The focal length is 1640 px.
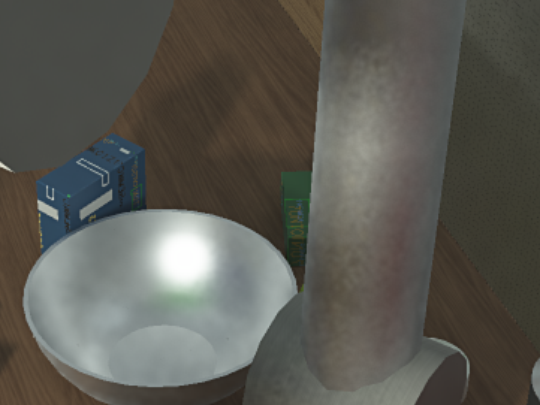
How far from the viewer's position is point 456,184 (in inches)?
71.45

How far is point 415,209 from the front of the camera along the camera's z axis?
832mm

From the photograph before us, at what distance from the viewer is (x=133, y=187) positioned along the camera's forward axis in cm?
116.1

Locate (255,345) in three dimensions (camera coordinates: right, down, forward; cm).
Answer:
(-1.0, 9.6, 109.6)

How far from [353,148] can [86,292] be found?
1.200 ft

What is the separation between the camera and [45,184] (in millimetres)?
1116

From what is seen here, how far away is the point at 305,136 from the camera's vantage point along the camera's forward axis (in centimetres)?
132.3

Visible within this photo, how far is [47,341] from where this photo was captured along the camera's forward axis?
1067 millimetres

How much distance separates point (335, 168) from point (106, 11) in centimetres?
40.7

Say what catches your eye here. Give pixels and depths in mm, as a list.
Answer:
- bowl [156, 307]: 1140 mm

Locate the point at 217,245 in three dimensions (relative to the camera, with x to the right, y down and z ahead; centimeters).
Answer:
(-3.6, 3.0, 113.5)

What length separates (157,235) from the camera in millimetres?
1140

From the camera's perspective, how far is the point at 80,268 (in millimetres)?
1121
